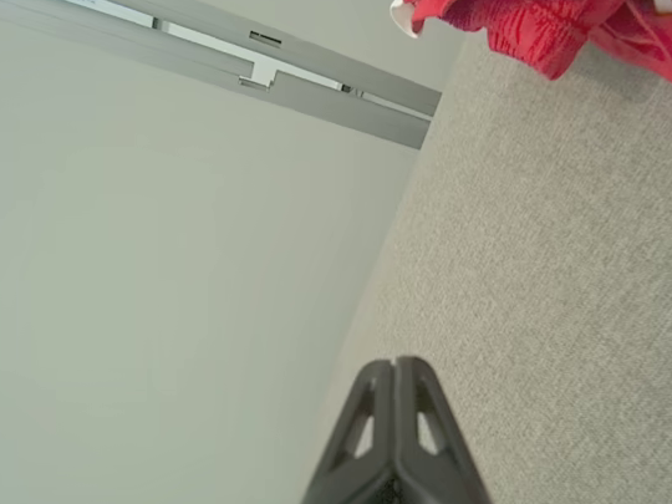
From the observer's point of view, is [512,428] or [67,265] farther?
[67,265]

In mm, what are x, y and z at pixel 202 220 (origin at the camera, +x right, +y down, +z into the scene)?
(-170, -38, 811)

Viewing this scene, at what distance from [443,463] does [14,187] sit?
0.80m

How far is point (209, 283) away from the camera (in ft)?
2.79

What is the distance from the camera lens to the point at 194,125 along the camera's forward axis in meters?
0.76

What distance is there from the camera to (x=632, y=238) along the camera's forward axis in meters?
0.20

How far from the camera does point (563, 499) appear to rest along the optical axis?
0.660 feet

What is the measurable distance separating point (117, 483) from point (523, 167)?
94.0 centimetres

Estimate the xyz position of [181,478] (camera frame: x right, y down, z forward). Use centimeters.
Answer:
(-25.9, 37.9, 100.6)

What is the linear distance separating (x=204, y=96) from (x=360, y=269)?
29.8 centimetres

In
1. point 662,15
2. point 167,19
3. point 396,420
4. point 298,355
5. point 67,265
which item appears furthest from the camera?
point 298,355

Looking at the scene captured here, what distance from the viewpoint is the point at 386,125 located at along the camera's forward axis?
0.78 metres

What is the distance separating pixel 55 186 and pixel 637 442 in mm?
740

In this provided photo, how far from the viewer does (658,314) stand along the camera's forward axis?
183 mm

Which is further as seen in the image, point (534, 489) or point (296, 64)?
point (296, 64)

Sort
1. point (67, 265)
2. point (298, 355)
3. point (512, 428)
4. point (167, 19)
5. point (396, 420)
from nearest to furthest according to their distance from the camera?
point (396, 420)
point (512, 428)
point (167, 19)
point (67, 265)
point (298, 355)

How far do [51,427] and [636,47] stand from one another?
95.1 centimetres

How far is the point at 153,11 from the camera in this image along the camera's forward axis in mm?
702

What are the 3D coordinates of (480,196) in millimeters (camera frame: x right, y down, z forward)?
(75, -28, 317)

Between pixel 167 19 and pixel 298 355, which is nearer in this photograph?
pixel 167 19

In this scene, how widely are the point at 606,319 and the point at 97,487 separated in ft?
3.27

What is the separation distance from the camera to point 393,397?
0.302 ft

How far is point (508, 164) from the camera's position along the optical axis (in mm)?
297
